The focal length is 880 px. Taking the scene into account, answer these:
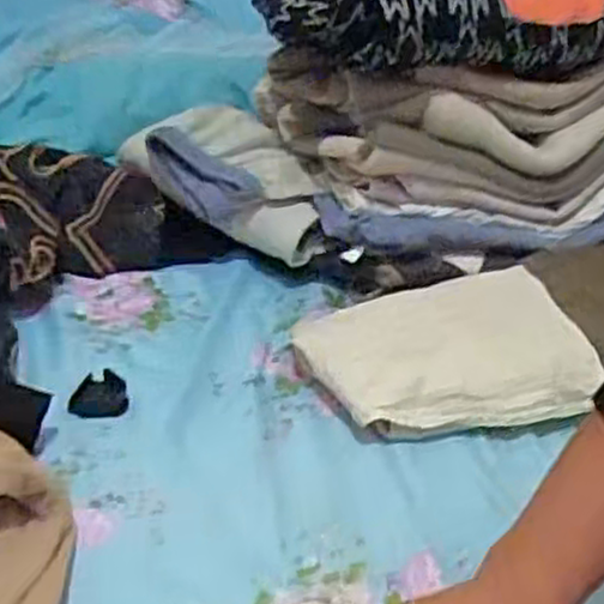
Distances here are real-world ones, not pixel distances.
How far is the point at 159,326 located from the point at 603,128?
0.444 metres

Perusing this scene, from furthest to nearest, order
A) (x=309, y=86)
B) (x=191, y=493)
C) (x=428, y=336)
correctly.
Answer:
(x=309, y=86), (x=428, y=336), (x=191, y=493)

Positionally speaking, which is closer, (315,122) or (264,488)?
(264,488)

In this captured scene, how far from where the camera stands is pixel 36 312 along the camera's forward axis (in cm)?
71.7

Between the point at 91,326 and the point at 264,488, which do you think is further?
the point at 91,326

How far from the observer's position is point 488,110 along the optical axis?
743 millimetres

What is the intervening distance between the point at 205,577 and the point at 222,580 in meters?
0.010

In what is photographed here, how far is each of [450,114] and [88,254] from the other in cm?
33.7

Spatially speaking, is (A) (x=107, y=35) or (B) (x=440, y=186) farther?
(A) (x=107, y=35)

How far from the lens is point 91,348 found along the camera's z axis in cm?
69.5

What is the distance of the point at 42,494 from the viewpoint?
1.791 ft

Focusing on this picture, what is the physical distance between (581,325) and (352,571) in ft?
0.886

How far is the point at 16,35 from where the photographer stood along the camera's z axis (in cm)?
86.1

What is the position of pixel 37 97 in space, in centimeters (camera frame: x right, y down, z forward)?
(-24.9, -19.4, 83.4)

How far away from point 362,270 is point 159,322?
176mm

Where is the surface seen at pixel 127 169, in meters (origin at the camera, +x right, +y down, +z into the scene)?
(-0.156, -0.120, 0.797)

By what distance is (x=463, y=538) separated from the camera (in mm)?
579

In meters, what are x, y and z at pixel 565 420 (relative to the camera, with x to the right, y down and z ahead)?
(0.195, 0.087, 0.653)

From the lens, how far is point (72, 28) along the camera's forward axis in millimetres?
893

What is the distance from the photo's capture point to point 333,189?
2.564 ft

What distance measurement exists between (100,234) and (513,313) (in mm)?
363

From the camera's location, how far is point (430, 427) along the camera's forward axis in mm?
642

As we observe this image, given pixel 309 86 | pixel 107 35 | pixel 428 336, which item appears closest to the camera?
pixel 428 336
